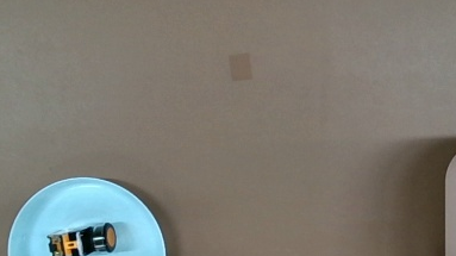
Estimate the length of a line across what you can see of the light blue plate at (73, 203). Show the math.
Real size ~ 18.5 cm
Opposite edges: (8, 255), (164, 255)
Size in the image = 164 - 8 = 156 px
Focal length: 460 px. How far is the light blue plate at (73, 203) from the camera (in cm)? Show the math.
Depth = focal length * real size / size in the image = 460 * 18.5 / 156 = 54.6 cm
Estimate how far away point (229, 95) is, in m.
0.530
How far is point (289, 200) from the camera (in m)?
0.540
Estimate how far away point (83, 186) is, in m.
0.540
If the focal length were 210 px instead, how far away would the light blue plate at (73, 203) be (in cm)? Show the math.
Depth = focal length * real size / size in the image = 210 * 18.5 / 156 = 24.9 cm
